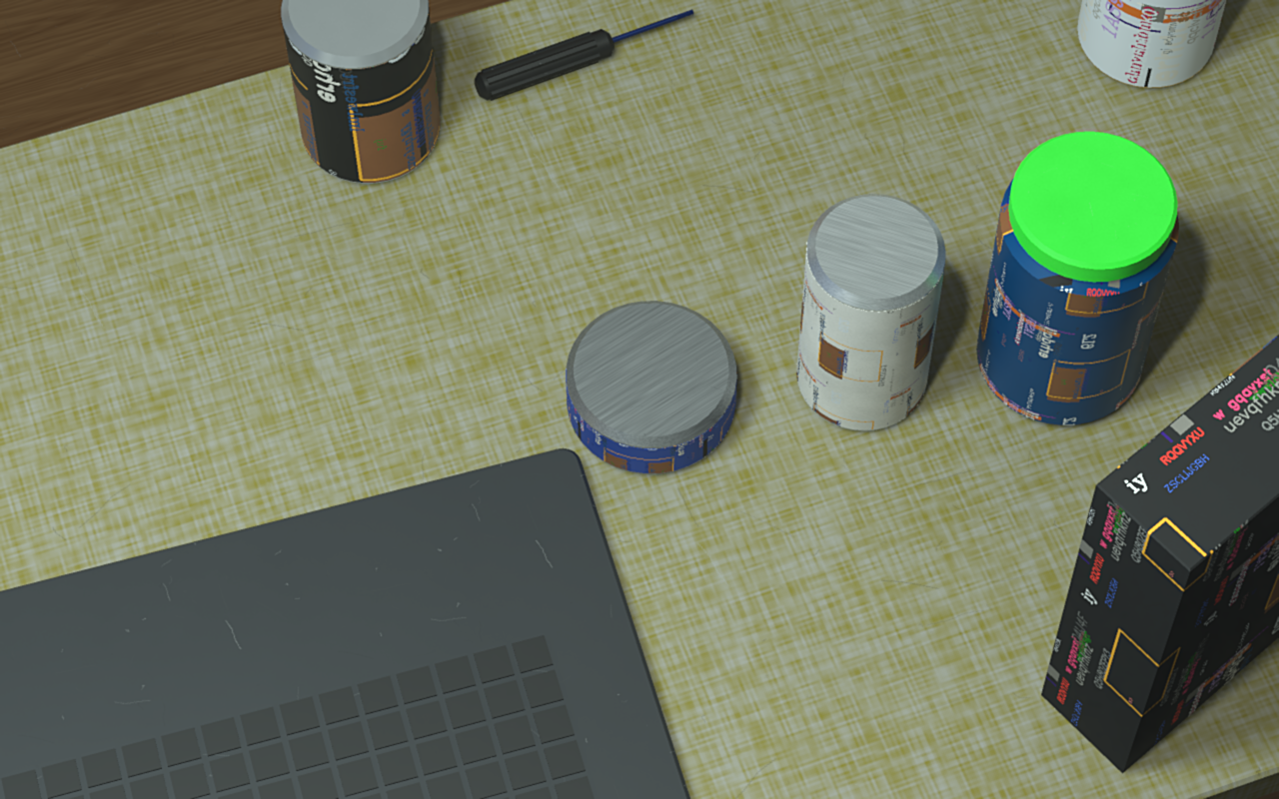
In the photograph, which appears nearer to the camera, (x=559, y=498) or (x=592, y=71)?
(x=559, y=498)

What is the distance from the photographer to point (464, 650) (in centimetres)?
147.2

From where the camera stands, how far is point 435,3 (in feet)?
8.748

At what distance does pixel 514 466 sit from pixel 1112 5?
1.308 ft

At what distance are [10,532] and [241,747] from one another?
17.3 centimetres

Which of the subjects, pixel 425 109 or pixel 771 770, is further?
pixel 425 109

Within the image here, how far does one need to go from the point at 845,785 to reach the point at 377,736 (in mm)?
222

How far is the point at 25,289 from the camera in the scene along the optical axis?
5.215 ft

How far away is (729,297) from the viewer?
1.586 metres

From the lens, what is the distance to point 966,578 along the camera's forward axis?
1.504m

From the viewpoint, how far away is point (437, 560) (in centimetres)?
149.6

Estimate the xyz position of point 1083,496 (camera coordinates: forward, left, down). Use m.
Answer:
(1.527, -0.220, 0.048)

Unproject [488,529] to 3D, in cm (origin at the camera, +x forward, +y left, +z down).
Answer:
(150.5, 7.4, 6.4)

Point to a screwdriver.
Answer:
(554, 61)

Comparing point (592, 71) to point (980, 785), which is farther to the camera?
point (592, 71)

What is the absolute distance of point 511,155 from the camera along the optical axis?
1631mm

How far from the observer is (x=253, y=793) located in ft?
4.708

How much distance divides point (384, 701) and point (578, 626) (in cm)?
10.0
